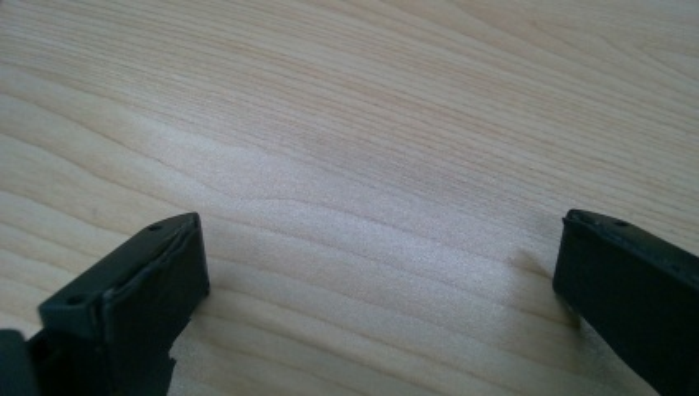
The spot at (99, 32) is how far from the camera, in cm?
14.1 cm
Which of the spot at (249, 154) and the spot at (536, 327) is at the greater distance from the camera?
the spot at (249, 154)
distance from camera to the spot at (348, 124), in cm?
12.0 cm
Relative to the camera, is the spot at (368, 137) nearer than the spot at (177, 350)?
no
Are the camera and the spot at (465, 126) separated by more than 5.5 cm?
yes
